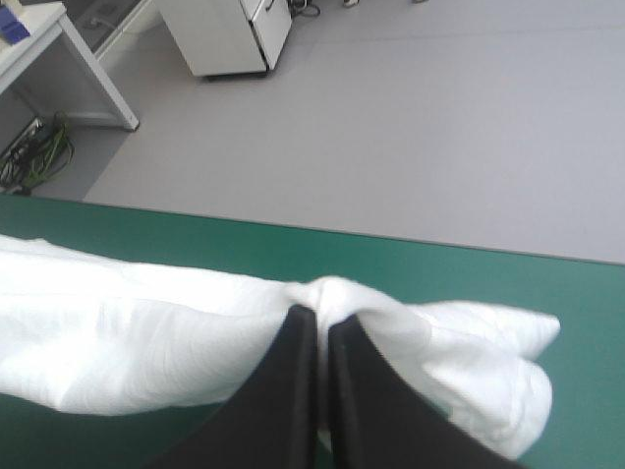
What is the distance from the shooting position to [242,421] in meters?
0.073

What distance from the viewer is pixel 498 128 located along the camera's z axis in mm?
1206

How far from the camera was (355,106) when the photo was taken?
142.8 centimetres

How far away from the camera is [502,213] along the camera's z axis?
1049 mm

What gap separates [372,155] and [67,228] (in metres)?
0.812

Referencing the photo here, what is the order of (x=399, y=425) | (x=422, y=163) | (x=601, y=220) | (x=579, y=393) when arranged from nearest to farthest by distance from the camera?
1. (x=399, y=425)
2. (x=579, y=393)
3. (x=601, y=220)
4. (x=422, y=163)

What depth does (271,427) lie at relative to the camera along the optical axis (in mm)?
71

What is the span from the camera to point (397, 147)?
4.166 ft

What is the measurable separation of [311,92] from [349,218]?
1.818 feet

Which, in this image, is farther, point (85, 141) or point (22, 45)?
point (85, 141)

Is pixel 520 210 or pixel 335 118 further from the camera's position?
pixel 335 118

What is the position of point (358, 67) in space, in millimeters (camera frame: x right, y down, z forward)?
(147, -538, 1542)

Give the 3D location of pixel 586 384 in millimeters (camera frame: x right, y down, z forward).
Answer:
(223, 122, 407)

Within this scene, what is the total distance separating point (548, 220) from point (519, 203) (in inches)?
2.83

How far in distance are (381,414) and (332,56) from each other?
1667 millimetres

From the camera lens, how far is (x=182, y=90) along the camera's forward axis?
176.6 centimetres

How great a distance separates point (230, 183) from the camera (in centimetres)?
138.9
